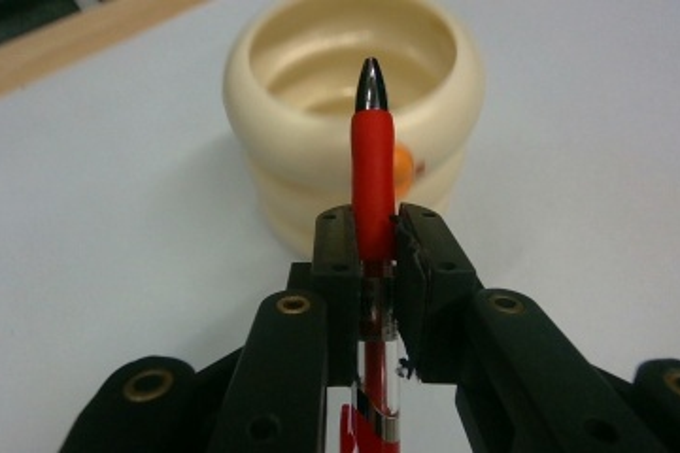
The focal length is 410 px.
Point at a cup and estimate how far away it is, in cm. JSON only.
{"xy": [301, 50], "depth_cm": 19.5}
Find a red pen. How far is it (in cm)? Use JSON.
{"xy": [371, 436], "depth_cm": 8.4}
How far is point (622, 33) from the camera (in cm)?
29.9
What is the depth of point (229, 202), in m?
0.24
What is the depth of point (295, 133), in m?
0.14
